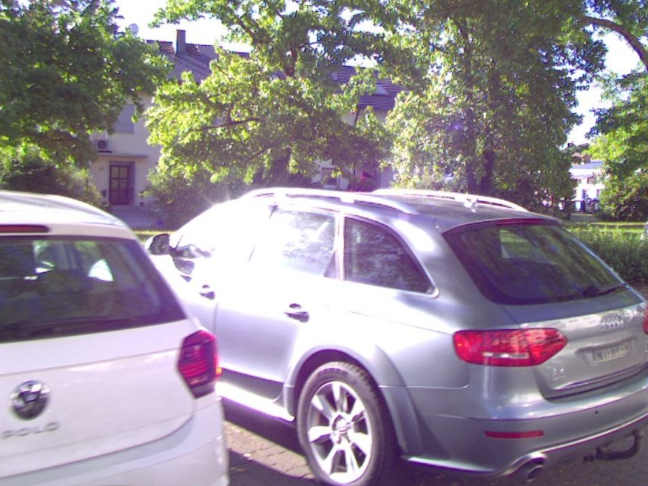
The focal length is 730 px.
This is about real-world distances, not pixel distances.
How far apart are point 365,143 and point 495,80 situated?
18.8ft

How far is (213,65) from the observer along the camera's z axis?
1779 centimetres

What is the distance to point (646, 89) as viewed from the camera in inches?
1291

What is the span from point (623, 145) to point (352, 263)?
119 ft

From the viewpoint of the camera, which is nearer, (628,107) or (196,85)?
(196,85)

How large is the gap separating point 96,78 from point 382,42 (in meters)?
6.61

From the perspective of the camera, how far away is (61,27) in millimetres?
15894

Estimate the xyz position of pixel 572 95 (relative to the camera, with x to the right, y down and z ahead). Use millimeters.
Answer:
(8049, -4606, 23565)

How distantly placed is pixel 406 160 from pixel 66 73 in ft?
36.6

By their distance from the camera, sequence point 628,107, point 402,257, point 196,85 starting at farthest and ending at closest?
point 628,107
point 196,85
point 402,257

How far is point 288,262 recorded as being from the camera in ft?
13.8

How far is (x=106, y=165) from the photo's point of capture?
35838 mm

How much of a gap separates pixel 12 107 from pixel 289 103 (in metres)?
6.12

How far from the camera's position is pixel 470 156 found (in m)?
22.6

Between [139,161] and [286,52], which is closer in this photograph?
[286,52]

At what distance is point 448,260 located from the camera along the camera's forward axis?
11.5 ft

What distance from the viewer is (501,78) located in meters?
24.0

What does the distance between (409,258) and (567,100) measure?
21.7 metres

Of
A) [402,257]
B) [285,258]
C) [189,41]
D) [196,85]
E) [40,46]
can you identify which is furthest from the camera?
[189,41]

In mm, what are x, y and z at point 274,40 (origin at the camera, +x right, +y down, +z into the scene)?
(-1154, -4535, 16801)

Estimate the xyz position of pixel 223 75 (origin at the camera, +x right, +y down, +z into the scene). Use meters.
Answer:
(-2.40, -3.87, 17.31)

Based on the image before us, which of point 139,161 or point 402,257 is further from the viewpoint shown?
point 139,161

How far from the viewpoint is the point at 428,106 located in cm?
2443
